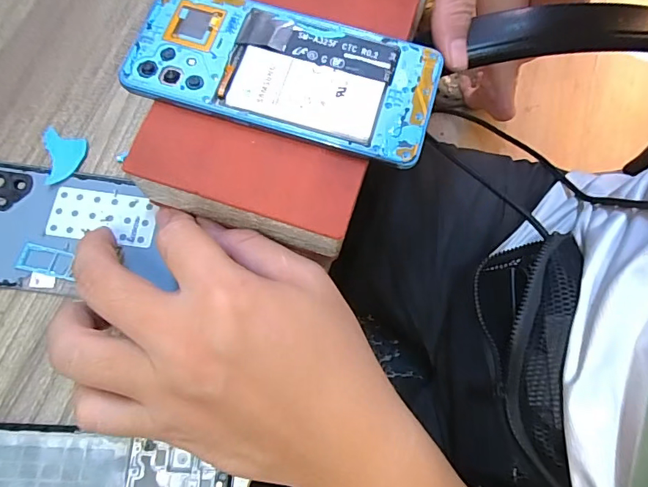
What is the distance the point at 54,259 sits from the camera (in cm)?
25.0

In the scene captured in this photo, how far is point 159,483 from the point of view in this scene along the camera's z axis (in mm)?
216

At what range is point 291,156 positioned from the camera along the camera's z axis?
0.765 ft

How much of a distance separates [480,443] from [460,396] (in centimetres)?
3.9

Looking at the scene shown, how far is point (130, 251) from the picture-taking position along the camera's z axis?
0.256 meters

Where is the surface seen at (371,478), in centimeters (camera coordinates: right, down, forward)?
(2.0, 9.9, 19.3)

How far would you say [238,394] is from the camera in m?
0.185

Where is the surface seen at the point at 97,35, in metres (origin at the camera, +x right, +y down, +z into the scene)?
(-0.148, -0.136, 0.299)

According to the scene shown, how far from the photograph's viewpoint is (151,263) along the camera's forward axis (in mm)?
253

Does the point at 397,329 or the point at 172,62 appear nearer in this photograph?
the point at 172,62

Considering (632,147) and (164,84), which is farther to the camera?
(632,147)

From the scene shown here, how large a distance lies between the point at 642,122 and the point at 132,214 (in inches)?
48.89

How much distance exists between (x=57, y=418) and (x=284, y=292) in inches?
5.38

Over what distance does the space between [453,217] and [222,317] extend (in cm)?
29.6

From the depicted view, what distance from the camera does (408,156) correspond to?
8.90 inches

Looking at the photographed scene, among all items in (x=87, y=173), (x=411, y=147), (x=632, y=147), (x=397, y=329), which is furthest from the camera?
(x=632, y=147)

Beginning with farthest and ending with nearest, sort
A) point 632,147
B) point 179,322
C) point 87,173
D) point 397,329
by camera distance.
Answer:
1. point 632,147
2. point 397,329
3. point 87,173
4. point 179,322

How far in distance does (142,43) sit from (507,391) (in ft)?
1.036

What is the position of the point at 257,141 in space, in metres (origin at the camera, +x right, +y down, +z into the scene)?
(-0.034, -0.052, 0.235)

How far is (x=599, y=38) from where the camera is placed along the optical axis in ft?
1.372

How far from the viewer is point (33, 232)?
25.5 centimetres

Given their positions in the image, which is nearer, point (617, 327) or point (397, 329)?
point (617, 327)

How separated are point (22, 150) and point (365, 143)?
0.204 meters
